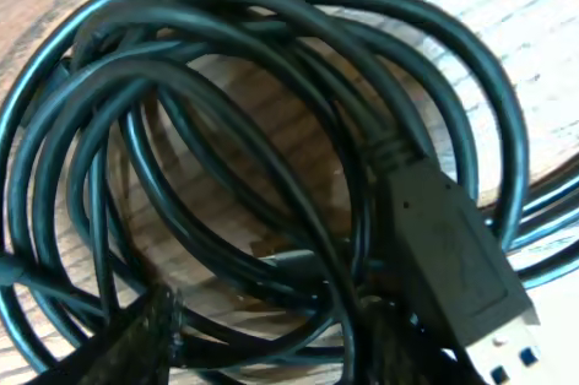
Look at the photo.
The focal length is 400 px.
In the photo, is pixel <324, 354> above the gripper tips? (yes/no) no
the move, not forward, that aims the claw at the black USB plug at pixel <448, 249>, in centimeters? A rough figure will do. right: 3 centimeters / up: 3 centimeters
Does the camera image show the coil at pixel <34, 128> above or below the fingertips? above
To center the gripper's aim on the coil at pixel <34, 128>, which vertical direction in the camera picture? up
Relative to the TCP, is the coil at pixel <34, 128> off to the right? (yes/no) no
